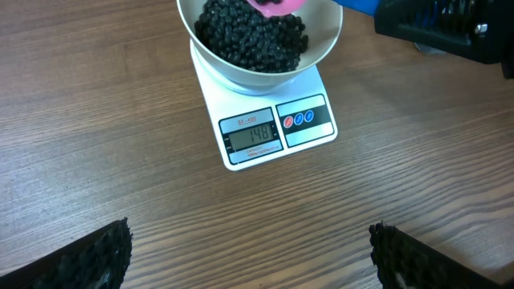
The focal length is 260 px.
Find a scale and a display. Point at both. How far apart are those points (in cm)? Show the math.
Scale: at (274, 121), depth: about 31.9 cm
Display: at (258, 135), depth: about 31.5 cm
Gap in the image plane: about 2.6 cm
Depth gap = 31.9 - 31.5 = 0.4 cm
Total distance = sqrt(gap in the image plane^2 + depth gap^2) = sqrt(2.6^2 + 0.4^2) = 2.6 cm
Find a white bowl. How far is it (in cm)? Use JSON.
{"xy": [320, 13], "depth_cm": 30.0}
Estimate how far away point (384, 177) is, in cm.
35.5
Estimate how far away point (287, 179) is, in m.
0.329
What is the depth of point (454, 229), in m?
0.359
